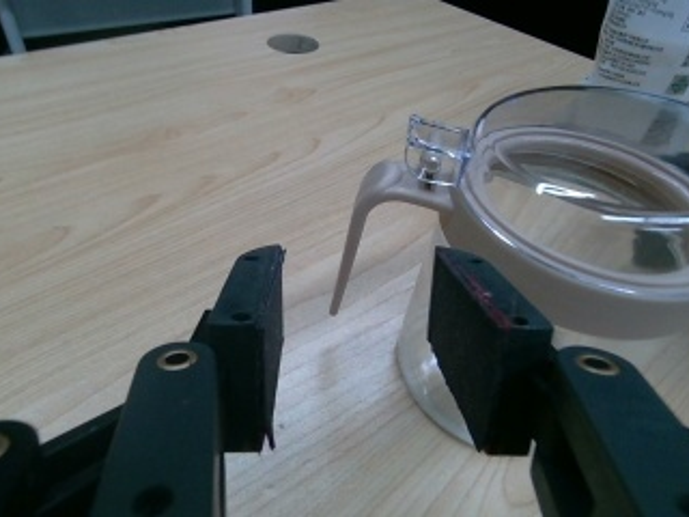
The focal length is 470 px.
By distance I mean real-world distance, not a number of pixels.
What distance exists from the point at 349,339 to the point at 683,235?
4.89 inches

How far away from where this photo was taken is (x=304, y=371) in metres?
0.19

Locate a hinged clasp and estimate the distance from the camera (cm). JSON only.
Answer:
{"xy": [433, 158], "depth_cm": 13.4}

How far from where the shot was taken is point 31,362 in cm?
17.8

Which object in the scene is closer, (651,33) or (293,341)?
(293,341)

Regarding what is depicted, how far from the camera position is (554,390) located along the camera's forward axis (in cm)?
7.0

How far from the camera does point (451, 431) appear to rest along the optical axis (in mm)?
180

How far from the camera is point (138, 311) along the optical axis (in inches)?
7.99

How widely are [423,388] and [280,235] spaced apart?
0.11 metres

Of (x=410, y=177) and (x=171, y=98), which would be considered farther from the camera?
(x=171, y=98)

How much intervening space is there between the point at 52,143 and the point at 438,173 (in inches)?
10.36

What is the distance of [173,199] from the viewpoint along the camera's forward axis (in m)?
0.26

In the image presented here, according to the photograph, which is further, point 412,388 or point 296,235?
point 296,235

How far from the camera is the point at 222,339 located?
75 millimetres

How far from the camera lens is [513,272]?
124 mm

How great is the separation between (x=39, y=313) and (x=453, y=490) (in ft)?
0.60

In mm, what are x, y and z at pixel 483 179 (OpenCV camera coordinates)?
(40, -23, 140)

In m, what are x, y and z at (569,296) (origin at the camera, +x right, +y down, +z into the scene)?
(0.055, 0.009, 0.118)
